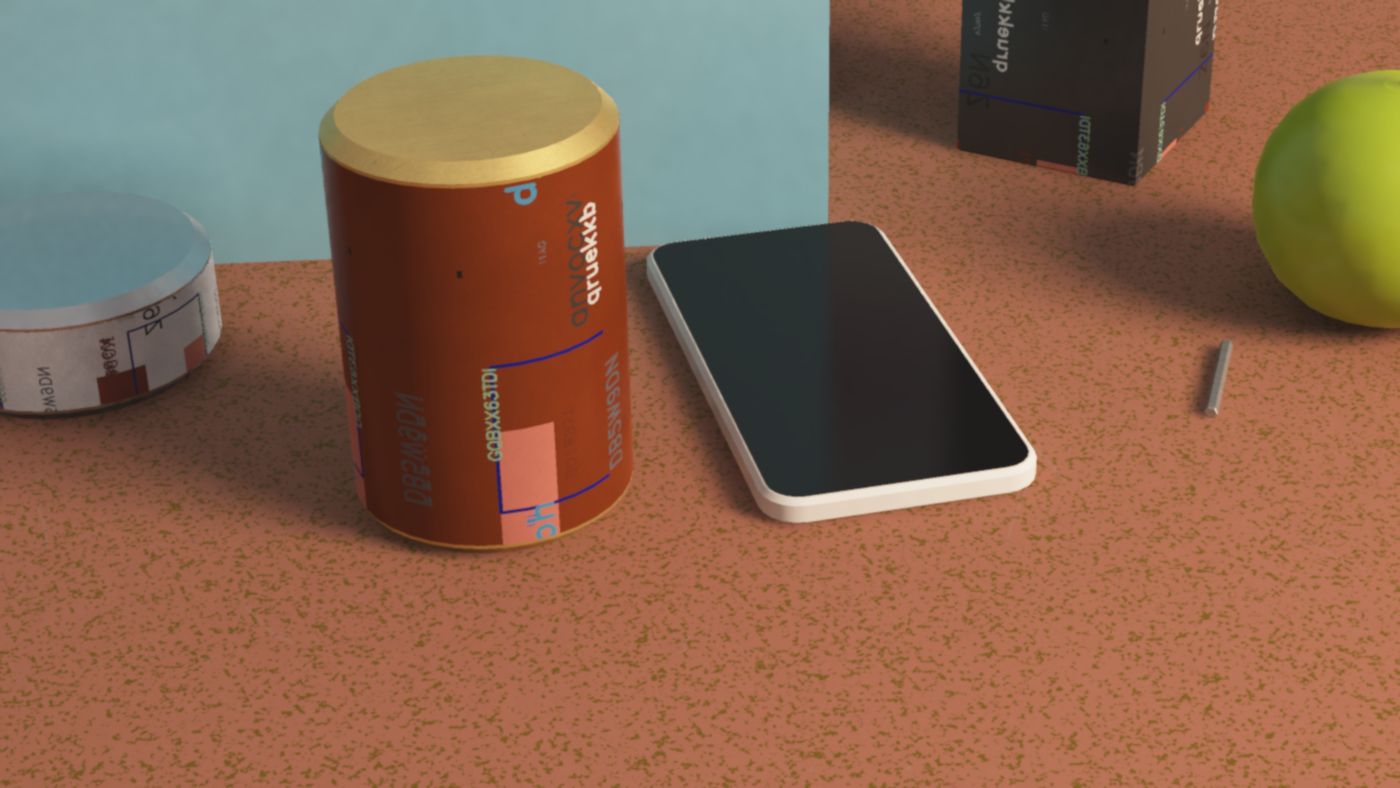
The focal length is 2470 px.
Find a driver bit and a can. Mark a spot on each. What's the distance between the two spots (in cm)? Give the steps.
Driver bit: at (1218, 378), depth ~ 69.7 cm
Can: at (481, 299), depth ~ 59.2 cm
Gap in the image plane ~ 20.0 cm
Depth gap = 69.7 - 59.2 = 10.5 cm
Straight-line distance = sqrt(gap in the image plane**2 + depth gap**2) = sqrt(20.0**2 + 10.5**2) = 22.6 cm
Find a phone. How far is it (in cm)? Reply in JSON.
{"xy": [835, 374], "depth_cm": 69.4}
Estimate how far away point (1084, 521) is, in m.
0.64
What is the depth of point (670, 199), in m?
0.78
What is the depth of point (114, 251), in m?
0.71
